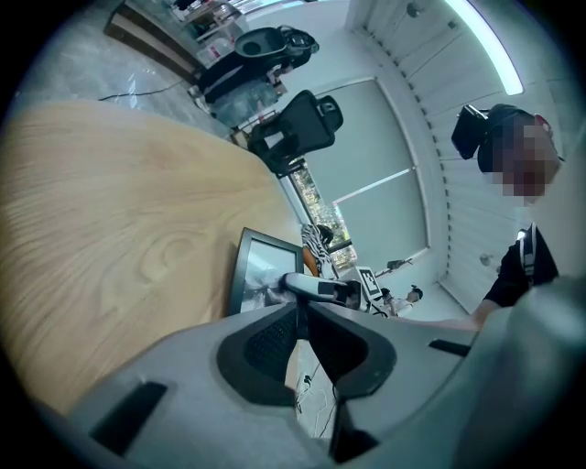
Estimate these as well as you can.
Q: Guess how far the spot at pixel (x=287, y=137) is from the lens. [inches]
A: Maybe 33.4in.
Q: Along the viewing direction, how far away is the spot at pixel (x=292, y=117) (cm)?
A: About 76.1cm from the camera.
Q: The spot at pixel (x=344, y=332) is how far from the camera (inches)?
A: Roughly 2.6in from the viewpoint.
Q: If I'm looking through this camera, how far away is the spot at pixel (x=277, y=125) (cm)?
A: It's about 81.1cm away.
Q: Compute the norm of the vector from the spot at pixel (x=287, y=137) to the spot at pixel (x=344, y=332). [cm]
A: I'd say 108.3cm.
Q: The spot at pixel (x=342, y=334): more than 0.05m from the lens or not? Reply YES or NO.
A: YES
